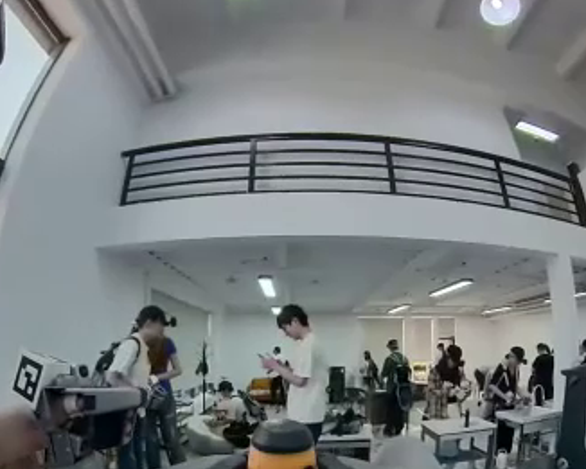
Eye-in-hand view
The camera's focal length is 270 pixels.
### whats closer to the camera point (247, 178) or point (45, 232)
point (45, 232)

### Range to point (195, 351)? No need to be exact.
5.2 m

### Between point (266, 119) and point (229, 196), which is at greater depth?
point (266, 119)

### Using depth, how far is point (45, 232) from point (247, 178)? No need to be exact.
2.0 m

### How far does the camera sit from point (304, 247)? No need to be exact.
3.5 m

